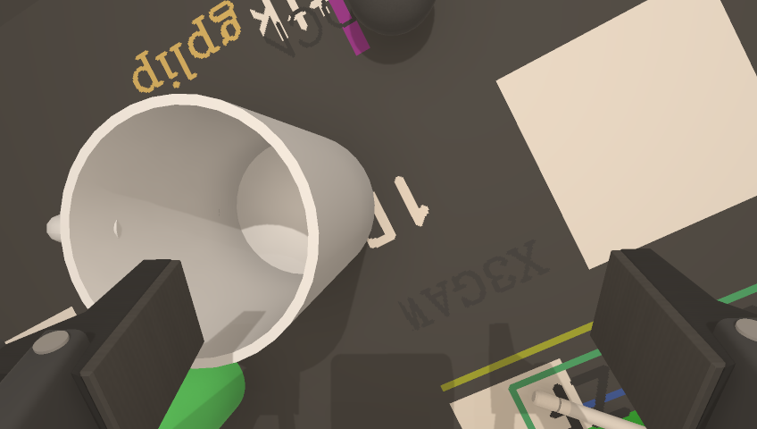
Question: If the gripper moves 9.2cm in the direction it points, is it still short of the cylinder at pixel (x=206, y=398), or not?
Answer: nope

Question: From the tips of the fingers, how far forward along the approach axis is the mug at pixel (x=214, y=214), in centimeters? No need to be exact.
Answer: 11

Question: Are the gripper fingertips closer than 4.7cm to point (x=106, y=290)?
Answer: nope

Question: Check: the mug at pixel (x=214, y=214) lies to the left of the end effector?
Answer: yep

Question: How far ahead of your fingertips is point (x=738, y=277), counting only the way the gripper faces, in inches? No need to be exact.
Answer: 4

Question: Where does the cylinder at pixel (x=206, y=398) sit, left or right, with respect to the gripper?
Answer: left

